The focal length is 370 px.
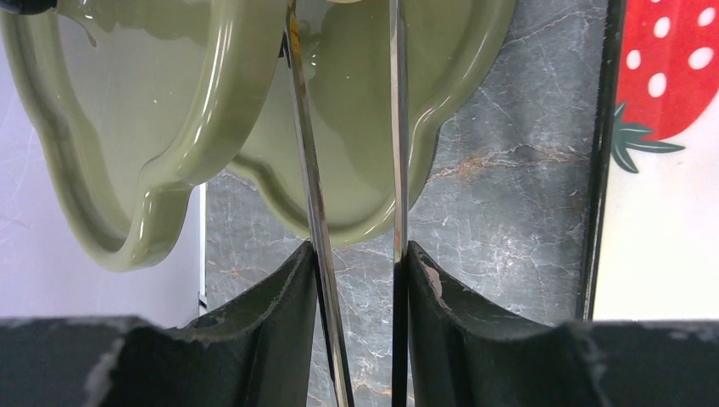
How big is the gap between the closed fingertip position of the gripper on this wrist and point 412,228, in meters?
0.095

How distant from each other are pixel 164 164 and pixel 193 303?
1.480 feet

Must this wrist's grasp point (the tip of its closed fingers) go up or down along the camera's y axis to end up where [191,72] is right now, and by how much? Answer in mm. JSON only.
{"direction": "up", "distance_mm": 59}

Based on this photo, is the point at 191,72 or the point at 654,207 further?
the point at 654,207

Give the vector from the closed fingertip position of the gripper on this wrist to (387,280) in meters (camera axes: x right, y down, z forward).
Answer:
(0.017, 0.035, 0.109)

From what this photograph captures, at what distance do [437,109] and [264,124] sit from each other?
155 mm

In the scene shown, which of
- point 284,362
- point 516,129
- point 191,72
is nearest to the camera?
point 284,362

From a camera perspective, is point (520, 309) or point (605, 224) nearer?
point (605, 224)

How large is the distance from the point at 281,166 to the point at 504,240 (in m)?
0.179

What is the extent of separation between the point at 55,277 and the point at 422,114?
1.317 ft

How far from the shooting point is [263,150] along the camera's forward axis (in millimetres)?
304

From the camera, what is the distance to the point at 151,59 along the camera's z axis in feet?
0.433

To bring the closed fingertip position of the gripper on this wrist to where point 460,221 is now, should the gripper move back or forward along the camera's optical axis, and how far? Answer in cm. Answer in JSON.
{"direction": "forward", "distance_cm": 6.8}

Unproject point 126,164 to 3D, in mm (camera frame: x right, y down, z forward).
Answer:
(-110, -19, 168)

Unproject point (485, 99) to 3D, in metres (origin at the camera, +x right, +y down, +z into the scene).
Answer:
(0.065, -0.056, 0.197)

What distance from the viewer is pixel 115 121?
0.556 feet

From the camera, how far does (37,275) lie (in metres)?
0.355

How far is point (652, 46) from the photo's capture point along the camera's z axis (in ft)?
0.482

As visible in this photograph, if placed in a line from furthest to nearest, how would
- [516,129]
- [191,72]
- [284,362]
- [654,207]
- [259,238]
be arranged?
1. [259,238]
2. [516,129]
3. [654,207]
4. [191,72]
5. [284,362]

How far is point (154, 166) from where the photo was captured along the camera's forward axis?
12.5cm

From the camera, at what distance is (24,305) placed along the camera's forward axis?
13.93 inches

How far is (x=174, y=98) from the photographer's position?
123 mm

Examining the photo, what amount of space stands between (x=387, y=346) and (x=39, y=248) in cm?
34.4

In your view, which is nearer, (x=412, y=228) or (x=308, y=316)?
(x=308, y=316)

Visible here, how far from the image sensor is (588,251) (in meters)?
0.168

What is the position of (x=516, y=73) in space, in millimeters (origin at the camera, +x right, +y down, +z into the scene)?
(77, -67, 185)

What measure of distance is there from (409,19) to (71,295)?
43.1cm
